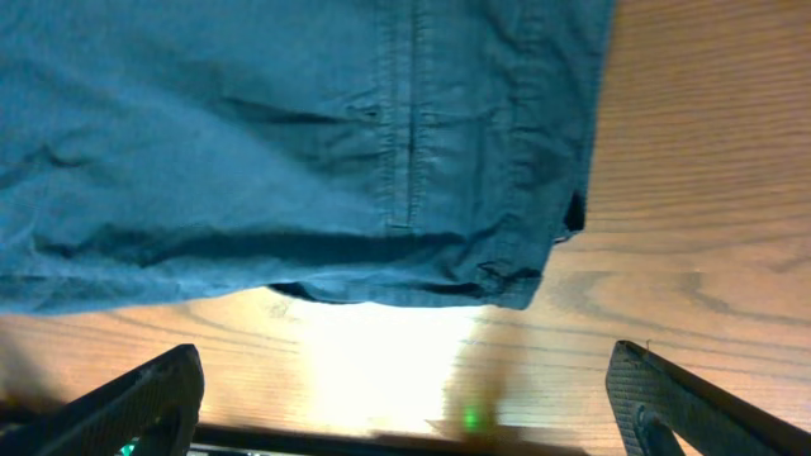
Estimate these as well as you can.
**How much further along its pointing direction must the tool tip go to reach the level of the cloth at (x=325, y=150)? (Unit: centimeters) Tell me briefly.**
The gripper's remaining advance to be level with the cloth at (x=325, y=150) is 17.7 centimeters.

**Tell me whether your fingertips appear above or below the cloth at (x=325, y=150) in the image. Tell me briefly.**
The fingertips appear below the cloth at (x=325, y=150) in the image.

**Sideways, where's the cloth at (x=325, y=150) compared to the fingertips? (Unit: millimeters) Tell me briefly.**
The TCP must translate sideways to align with the cloth at (x=325, y=150), by 48 millimeters left.

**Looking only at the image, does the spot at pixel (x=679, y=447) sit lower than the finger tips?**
Yes.

